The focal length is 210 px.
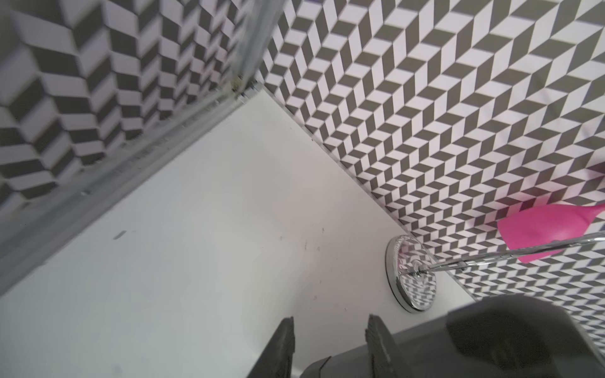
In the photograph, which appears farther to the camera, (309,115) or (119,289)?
(309,115)

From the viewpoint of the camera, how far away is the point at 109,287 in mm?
192

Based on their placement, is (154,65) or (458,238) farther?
(458,238)

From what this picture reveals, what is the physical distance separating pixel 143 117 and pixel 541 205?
2.159 ft

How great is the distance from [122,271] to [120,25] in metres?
0.202

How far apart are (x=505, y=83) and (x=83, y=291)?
53.5 cm

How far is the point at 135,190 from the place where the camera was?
0.236m

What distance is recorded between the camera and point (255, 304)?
0.257 metres

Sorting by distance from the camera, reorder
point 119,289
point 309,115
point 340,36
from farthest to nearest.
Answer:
point 309,115 > point 340,36 > point 119,289

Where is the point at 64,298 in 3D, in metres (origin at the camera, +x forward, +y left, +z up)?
(0.176, 0.206, -0.082)

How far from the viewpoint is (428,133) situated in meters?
0.377

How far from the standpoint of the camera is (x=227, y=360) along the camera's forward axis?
22.0 centimetres

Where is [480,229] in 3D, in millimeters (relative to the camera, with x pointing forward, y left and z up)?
(469, -376, -74)

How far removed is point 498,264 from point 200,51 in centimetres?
73.1

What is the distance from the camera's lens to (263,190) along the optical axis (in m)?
0.327

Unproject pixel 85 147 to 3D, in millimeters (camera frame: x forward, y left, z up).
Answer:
(220, 234, 45)

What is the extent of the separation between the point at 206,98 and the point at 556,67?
1.649ft

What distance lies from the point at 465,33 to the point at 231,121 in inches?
13.79

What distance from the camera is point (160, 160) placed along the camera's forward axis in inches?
10.83

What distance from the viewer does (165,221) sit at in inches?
9.34

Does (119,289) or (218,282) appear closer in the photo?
(119,289)

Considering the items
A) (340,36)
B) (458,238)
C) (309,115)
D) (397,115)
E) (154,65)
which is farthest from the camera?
(458,238)

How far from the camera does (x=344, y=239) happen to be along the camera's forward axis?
0.395 meters
